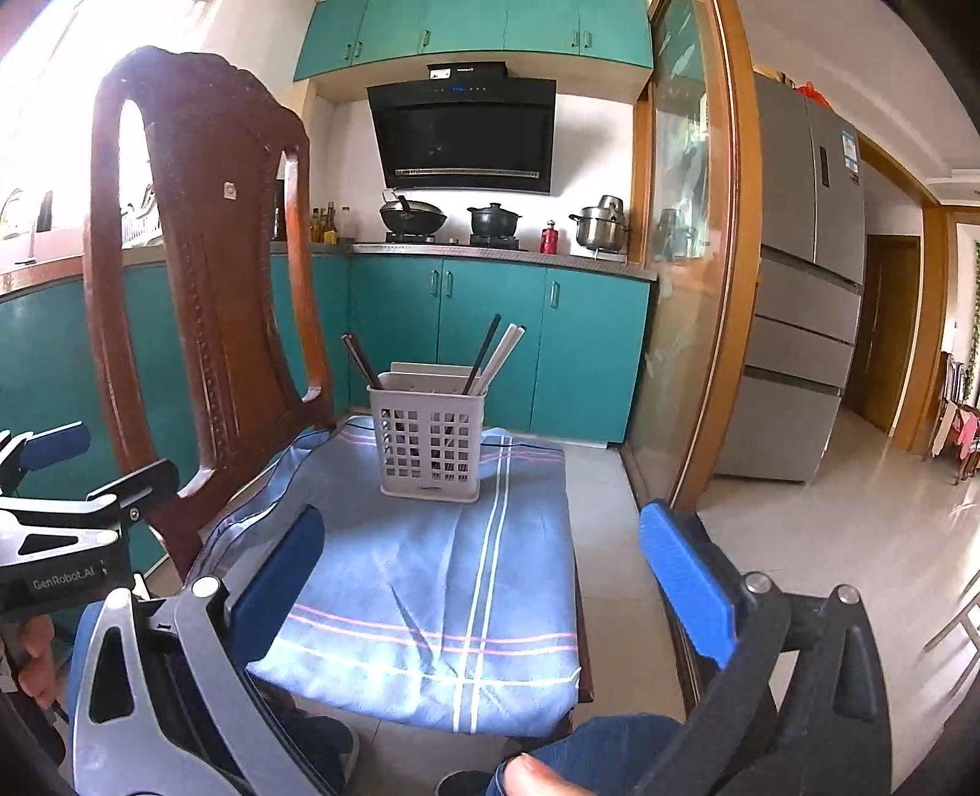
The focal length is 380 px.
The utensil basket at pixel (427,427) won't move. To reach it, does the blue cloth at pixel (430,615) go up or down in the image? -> Up
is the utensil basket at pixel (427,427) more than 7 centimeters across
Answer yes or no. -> Yes
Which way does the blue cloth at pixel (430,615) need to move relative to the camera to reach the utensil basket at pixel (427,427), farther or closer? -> Farther
